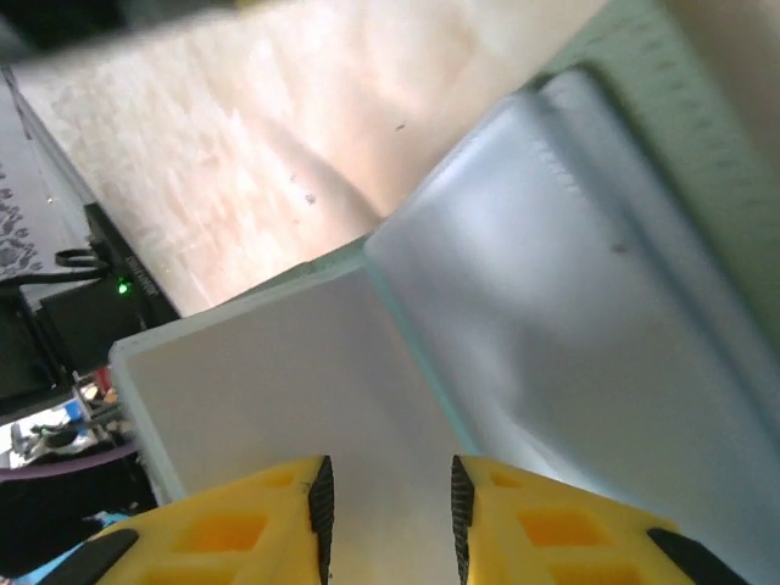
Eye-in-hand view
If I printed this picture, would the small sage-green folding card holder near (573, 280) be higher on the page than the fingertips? Yes.
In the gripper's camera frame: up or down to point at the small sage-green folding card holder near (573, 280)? Up.
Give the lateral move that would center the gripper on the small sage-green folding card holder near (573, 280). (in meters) 0.035m to the right.
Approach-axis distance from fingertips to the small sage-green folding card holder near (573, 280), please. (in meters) Approximately 0.016m.
